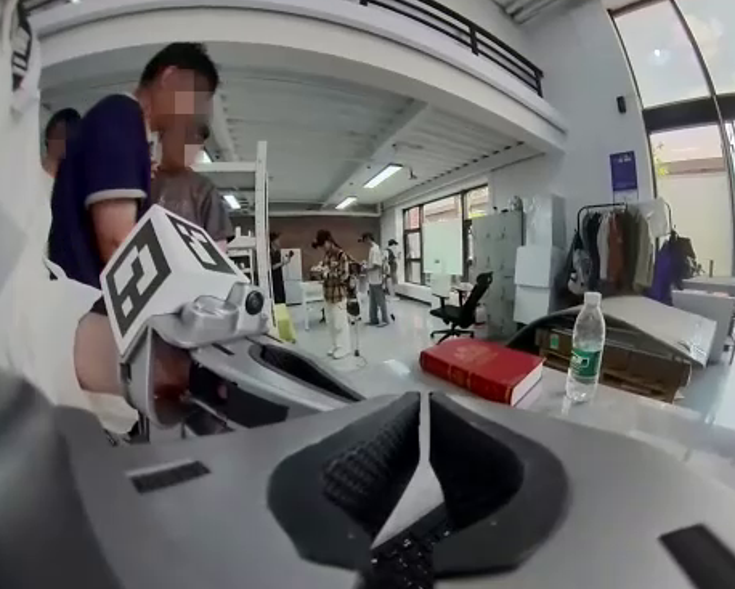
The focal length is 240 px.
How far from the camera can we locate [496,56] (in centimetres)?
184.2

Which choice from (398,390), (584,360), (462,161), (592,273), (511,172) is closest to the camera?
(584,360)

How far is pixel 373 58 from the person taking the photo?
1298 mm

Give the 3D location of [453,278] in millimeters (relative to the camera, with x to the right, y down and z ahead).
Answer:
(1765, -324, 4783)

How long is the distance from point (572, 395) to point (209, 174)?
1850mm

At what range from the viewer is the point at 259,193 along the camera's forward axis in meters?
1.30

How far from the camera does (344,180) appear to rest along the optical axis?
4.39m

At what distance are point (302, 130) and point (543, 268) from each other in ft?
11.25

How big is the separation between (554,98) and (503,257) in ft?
7.96

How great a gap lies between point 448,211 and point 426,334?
109.13 inches

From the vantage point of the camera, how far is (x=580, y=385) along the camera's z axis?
35.6 cm

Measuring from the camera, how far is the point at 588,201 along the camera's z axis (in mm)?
1995

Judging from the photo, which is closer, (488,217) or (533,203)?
(533,203)

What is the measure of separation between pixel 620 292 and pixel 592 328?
2.35 m

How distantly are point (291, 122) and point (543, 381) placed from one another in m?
3.34

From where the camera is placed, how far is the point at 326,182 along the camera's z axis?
15.718 ft

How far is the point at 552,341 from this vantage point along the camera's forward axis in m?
1.71

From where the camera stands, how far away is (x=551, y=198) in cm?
220.7

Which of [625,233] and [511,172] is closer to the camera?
[625,233]

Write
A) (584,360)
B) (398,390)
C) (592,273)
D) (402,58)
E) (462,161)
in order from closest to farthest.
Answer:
(584,360), (398,390), (402,58), (592,273), (462,161)

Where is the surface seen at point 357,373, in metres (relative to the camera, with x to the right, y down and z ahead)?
(-0.032, 0.213, 0.656)

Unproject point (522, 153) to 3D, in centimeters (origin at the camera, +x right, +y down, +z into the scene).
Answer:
(215.0, -204.3, 267.2)

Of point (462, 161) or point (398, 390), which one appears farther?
point (462, 161)
